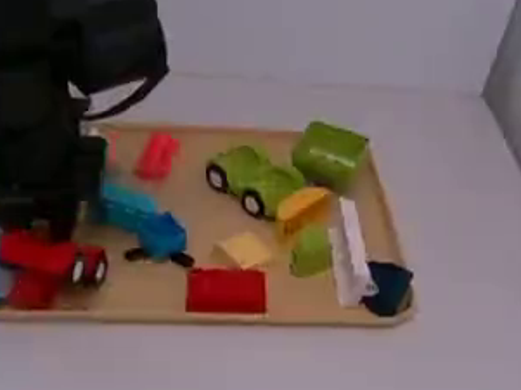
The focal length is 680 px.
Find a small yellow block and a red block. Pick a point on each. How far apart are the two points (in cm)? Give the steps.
Small yellow block: pixel (244, 250), depth ≈ 58.7 cm
Red block: pixel (213, 292), depth ≈ 54.6 cm
Gap across the image ≈ 4.2 cm
Depth gap = 58.7 - 54.6 = 4.1 cm
Distance = √(gap across the image² + depth gap²) = √(4.2² + 4.1²) = 5.9 cm
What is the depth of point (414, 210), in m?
0.687
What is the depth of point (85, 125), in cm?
71.2
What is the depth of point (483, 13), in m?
0.799
